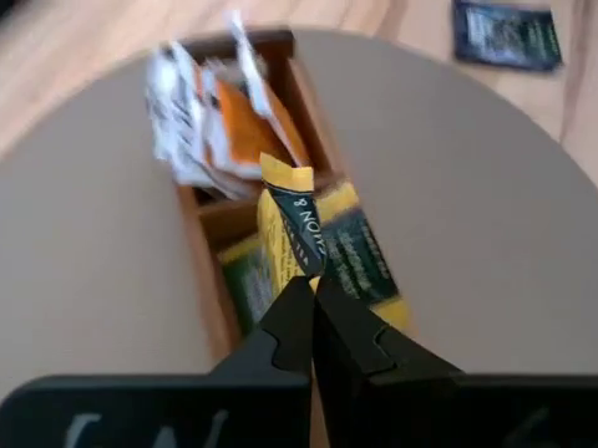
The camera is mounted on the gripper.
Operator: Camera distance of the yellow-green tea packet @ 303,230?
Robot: 12.1 cm
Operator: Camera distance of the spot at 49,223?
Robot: 21.3 cm
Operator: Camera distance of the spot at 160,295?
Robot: 20.2 cm
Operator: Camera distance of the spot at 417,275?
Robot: 21.8 cm
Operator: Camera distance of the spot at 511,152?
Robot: 25.8 cm
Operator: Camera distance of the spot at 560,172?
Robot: 25.4 cm
